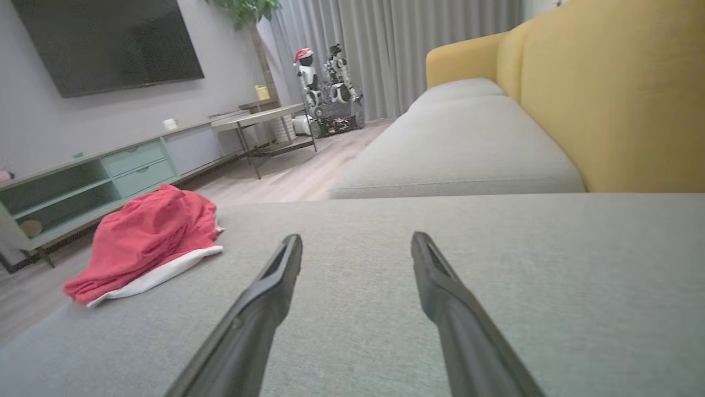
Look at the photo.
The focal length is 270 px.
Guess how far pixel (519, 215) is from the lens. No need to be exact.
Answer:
roughly 324mm
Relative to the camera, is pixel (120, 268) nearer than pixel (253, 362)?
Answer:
no
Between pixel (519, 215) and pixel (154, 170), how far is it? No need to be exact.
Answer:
roughly 2400mm
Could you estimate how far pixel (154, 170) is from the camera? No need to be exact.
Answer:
roughly 1998mm
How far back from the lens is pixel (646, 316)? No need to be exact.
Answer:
roughly 178mm
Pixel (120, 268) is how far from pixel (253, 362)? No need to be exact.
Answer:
roughly 401mm
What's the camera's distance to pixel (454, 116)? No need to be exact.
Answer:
roughly 1005mm
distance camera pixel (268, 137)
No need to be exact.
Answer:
roughly 3457mm
